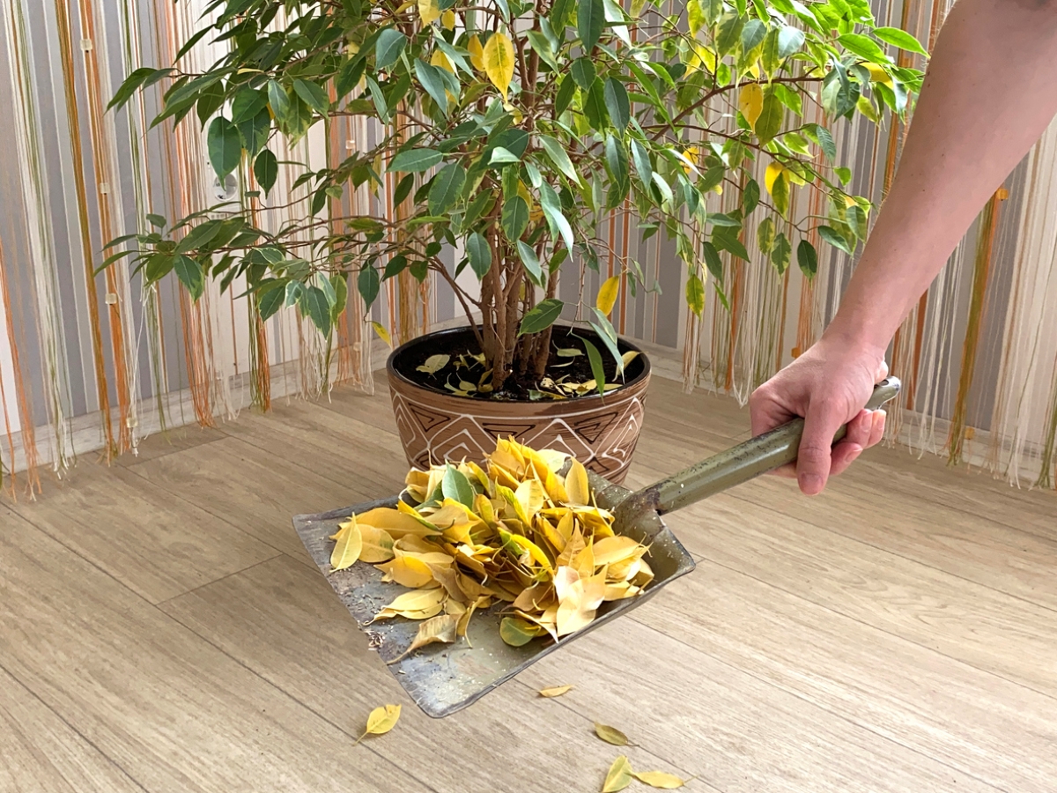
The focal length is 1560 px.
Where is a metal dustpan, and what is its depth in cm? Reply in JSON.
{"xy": [497, 656], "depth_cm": 109.6}
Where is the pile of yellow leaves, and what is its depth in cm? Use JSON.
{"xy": [496, 548], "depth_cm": 116.6}
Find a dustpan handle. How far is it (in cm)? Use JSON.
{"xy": [743, 460], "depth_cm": 114.0}
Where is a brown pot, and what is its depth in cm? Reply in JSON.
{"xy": [521, 421], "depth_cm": 152.7}
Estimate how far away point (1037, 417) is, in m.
1.912
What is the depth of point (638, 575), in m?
1.148
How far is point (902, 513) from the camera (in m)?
1.830
